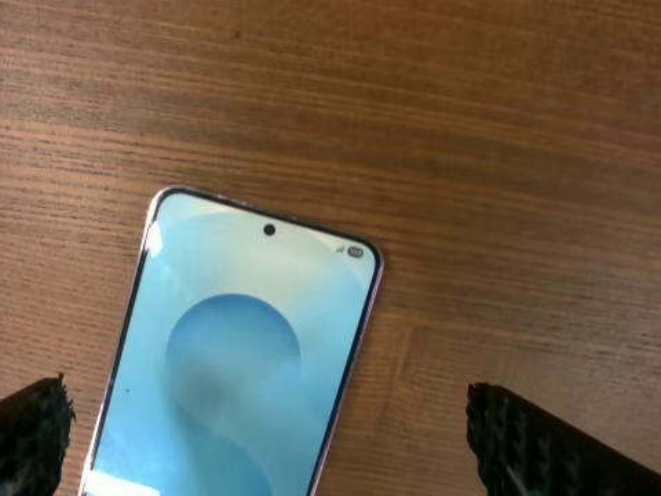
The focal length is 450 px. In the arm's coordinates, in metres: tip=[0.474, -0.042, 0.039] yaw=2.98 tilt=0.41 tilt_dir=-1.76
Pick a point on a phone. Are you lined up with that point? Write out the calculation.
Phone: at (256, 281)
Going straight down, the gripper lands at: (272, 353)
Gap right in the image ≈ -0.005 m
Gap up in the image ≈ 0.022 m
Image right, in the arm's axes = (cos(yaw), sin(yaw)) = (cos(2.98), sin(2.98)) = (-0.987, 0.161)
Image up, in the arm's axes = (-sin(yaw), cos(yaw)) = (-0.161, -0.987)
Move = gap right × image right + gap up × image up = -0.005 × (-0.987, 0.161) + 0.022 × (-0.161, -0.987) = (0.001, -0.023) m
Goal = tip + move = (0.474, -0.042) + (0.001, -0.023) = (0.475, -0.065) m
Length of the move = √(0.001² + (-0.023)²) = 0.023 m
Lined up (within 0.02 m)? 0.023 ≥ 0.02, so no
